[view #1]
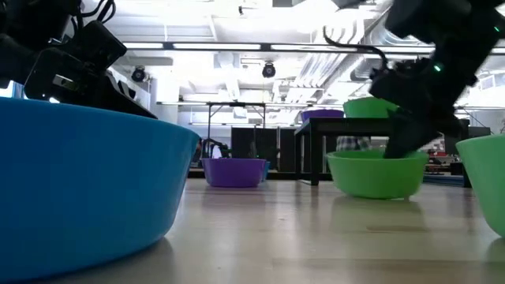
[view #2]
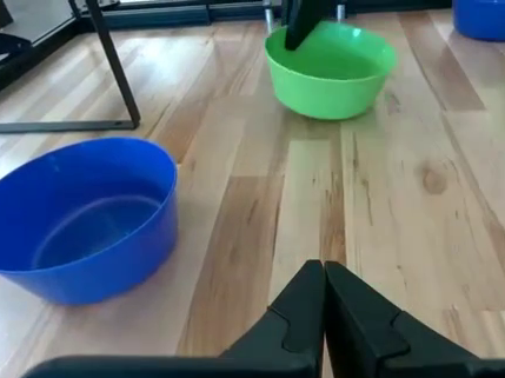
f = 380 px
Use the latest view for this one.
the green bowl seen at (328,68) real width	0.102 m.
